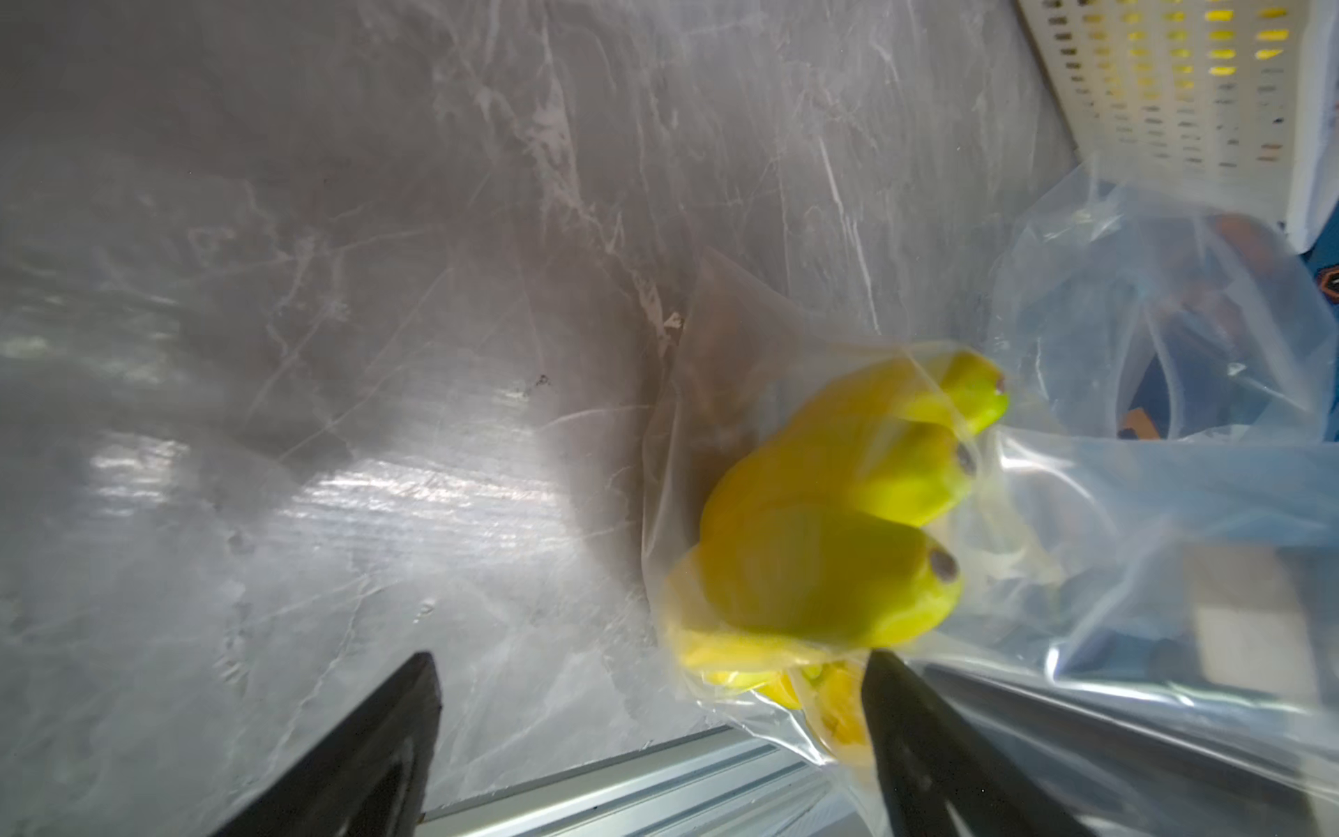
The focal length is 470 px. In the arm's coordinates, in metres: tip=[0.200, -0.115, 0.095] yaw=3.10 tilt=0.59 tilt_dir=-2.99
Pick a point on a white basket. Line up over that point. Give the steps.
White basket: pixel (1192, 85)
Spot straight below the gripper: (521, 491)
Gap right in the picture ≈ 0.280 m
Gap up in the picture ≈ 0.131 m
Picture right, in the arm's axes = (cos(yaw), sin(yaw)) = (cos(3.10), sin(3.10)) = (-0.999, 0.042)
Picture up, in the arm's axes = (-sin(yaw), cos(yaw)) = (-0.042, -0.999)
Move = gap right × picture right + gap up × picture up = 0.280 × (-0.999, 0.042) + 0.131 × (-0.042, -0.999) = (-0.285, -0.119) m
New position = tip + move = (0.200, -0.115) + (-0.285, -0.119) = (-0.085, -0.234) m
Length of the move = √((-0.285)² + (-0.119)²) = 0.309 m
Lined up to begin with (within 0.02 m)? 0.309 ≥ 0.02, so no
